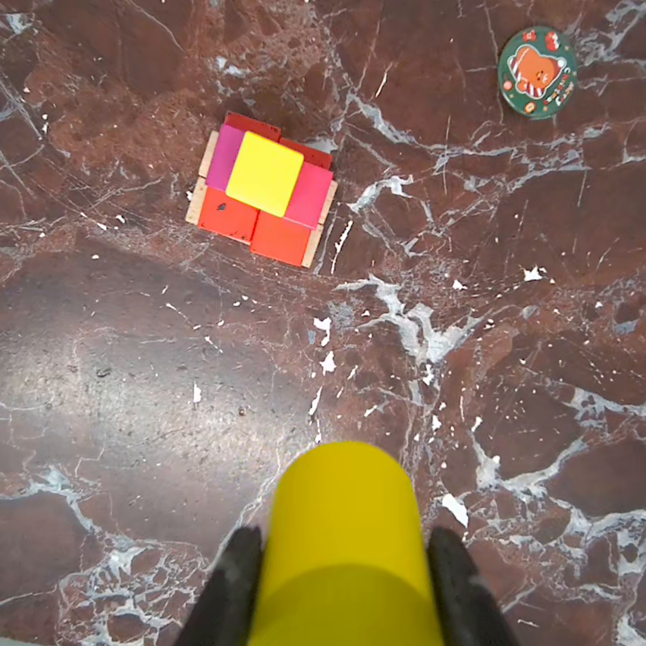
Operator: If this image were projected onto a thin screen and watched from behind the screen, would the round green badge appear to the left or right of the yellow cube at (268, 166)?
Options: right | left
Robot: left
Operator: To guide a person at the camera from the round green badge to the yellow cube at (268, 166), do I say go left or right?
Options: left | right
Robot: left
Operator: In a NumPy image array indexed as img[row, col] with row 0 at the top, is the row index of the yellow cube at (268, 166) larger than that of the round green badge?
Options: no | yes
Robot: yes
